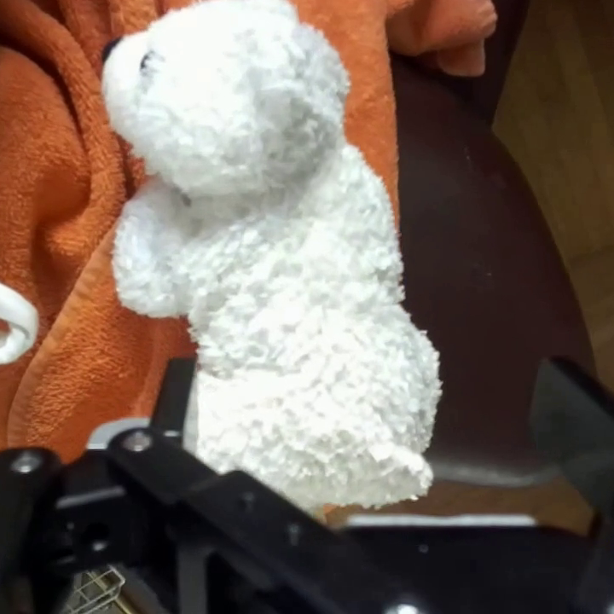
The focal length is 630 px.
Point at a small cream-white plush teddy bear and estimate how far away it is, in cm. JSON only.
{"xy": [255, 244], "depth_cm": 18.1}
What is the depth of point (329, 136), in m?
0.181
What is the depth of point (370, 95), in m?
0.272
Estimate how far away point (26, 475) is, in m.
0.103
